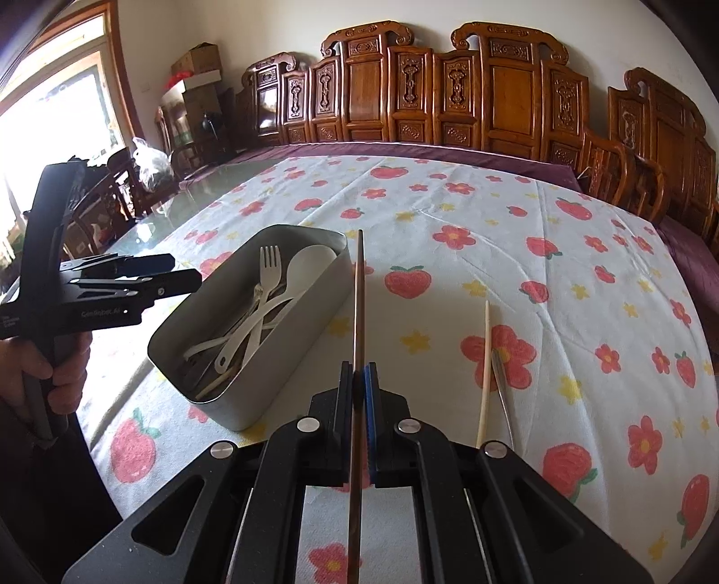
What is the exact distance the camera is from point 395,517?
13.9cm

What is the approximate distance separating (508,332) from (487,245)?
14.0 centimetres

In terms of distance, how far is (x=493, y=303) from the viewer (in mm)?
255

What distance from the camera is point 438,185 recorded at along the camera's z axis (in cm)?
46.1

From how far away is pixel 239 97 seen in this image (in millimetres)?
1438

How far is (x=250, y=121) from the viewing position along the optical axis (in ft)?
4.954

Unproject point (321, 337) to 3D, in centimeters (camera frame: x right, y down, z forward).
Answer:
(-3.3, 3.1, 25.5)

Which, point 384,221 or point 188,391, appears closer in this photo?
point 188,391

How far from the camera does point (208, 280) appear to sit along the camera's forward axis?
0.258m

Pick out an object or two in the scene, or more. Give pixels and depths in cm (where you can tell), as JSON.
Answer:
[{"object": "metal box", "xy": [287, 359], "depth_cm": 21.7}, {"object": "brown chopstick", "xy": [358, 306]}, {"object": "pale chopstick", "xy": [485, 372], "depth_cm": 20.2}, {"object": "strawberry tablecloth", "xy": [561, 279], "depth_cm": 26.3}]

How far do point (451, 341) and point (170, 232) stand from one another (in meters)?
0.627

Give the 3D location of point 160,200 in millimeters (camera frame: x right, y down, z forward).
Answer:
(-1317, -685, 1407)

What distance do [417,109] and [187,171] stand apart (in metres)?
1.442

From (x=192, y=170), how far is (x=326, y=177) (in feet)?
4.826

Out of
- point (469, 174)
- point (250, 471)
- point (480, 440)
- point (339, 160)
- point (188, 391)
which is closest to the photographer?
point (250, 471)

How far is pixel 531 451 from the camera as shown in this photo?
15.1cm

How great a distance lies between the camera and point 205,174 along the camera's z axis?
50.45 inches

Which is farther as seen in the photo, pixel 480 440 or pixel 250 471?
pixel 480 440
